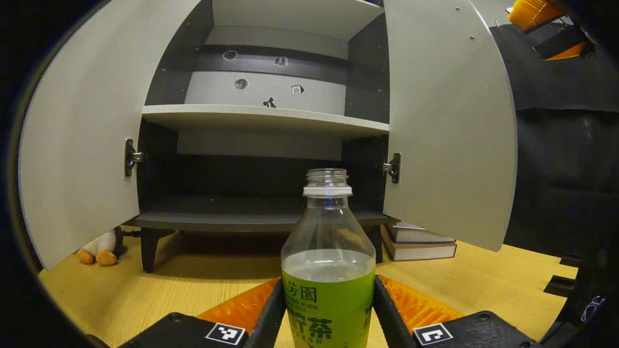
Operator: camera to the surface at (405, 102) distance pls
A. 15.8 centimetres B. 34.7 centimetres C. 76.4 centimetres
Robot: B.
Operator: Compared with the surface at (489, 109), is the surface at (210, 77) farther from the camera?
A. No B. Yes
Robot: B.
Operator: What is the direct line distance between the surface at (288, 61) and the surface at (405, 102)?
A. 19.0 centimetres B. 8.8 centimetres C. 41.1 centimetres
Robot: C.
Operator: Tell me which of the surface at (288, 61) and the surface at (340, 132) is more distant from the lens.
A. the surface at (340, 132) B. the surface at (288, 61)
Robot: B.
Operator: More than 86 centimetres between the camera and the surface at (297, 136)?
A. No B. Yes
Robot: A.
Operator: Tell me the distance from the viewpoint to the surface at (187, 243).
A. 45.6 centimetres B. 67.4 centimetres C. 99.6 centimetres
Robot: A.
